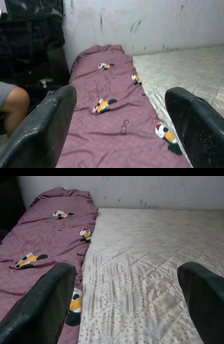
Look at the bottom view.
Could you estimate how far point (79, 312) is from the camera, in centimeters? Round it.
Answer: 50 cm
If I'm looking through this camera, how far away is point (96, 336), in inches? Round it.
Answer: 18 in
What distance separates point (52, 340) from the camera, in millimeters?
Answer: 72 mm
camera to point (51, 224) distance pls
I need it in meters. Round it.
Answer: 0.95 m
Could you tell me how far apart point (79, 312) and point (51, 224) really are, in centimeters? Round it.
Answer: 64 cm
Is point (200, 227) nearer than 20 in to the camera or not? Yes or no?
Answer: no
